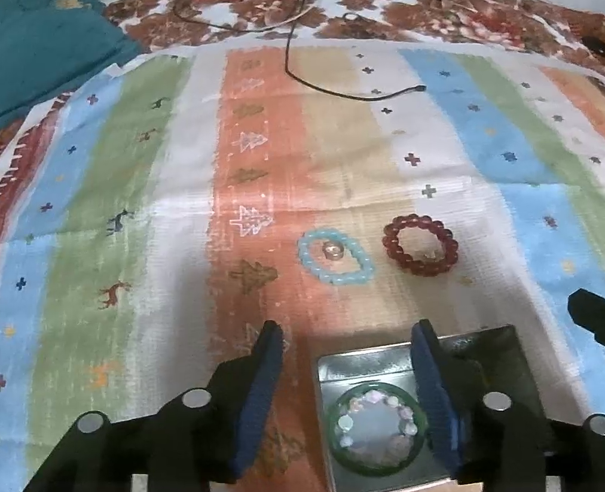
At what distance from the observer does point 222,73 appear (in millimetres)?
533

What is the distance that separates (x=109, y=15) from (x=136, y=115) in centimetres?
50.9

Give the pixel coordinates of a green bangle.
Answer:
(339,433)

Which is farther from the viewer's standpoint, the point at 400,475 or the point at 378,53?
the point at 378,53

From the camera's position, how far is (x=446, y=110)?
477 millimetres

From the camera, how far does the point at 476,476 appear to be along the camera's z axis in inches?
2.30

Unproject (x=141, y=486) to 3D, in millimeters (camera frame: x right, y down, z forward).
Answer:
(-109, 153, 184)

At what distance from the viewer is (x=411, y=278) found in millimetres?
316

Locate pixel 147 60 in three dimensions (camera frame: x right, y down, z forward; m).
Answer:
(-0.286, -0.327, 0.559)

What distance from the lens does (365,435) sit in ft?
0.764

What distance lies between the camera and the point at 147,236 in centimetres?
34.0

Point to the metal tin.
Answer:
(339, 486)

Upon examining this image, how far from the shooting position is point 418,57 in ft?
1.914

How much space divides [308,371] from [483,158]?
1.104ft

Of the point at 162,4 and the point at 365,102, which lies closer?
the point at 365,102

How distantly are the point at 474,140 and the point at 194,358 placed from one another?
16.46 inches

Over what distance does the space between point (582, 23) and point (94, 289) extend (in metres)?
1.322

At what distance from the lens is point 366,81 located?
0.519 meters

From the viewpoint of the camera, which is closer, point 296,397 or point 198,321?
point 296,397
